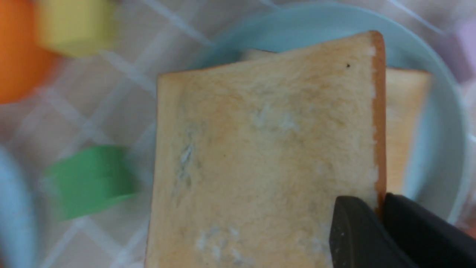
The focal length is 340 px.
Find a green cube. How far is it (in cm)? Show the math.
Location: (90, 179)
Edges: (77, 152), (102, 209)
Size in pixels = sqrt((102 - 77)^2 + (209 - 152)^2) = 62 px
True size ≈ 4.0 cm
Depth = focal length * true size / size in pixels = 340 * 4.0 / 62 = 21.9 cm
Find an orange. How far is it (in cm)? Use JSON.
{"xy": [18, 55], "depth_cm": 22.2}
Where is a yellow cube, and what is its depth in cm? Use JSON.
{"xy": [74, 26], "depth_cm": 22.7}
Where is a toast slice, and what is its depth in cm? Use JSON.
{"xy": [260, 156], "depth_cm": 14.2}
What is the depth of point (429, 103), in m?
0.217
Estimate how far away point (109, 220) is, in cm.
24.2
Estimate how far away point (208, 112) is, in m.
0.157
